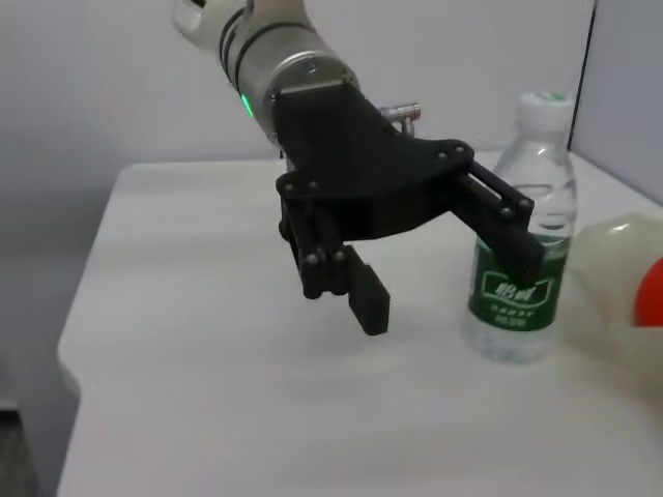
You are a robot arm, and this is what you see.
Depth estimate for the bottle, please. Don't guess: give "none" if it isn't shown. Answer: Roughly 413 millimeters.
